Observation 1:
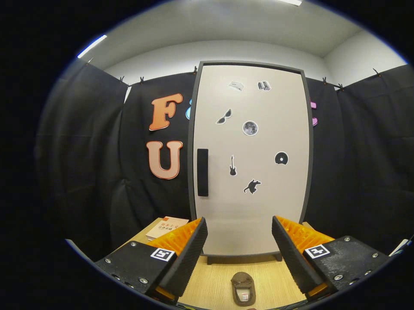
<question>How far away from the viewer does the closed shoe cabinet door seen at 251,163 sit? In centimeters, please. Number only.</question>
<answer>35.1</answer>
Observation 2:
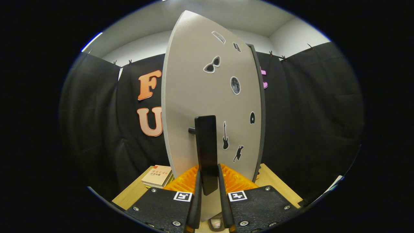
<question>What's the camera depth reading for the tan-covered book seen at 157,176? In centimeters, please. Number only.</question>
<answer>52.3</answer>
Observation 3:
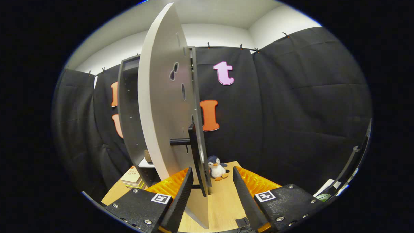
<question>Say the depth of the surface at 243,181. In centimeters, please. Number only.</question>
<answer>9.3</answer>
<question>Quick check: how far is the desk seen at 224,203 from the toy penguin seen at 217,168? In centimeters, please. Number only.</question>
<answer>32.0</answer>
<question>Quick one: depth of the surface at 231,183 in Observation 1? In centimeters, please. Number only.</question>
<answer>36.0</answer>
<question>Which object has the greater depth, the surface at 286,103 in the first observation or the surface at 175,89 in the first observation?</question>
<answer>surface at 175,89 in the first observation</answer>
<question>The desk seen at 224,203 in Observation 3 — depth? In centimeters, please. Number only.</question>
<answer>41.7</answer>
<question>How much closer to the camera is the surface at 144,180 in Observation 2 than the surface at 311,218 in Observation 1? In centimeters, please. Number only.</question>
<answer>37.7</answer>
